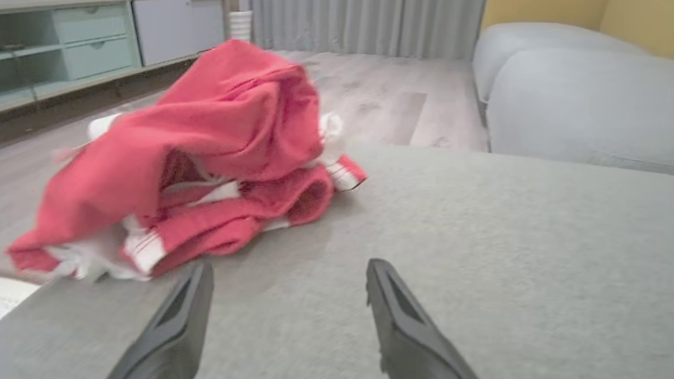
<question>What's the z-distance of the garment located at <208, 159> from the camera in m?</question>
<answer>0.24 m</answer>
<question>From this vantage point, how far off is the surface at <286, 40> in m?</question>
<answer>3.85 m</answer>
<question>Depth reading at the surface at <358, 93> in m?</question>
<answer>2.35 m</answer>
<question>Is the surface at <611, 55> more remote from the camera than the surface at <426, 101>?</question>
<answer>no</answer>
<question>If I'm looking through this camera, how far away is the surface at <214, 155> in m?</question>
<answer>0.23 m</answer>
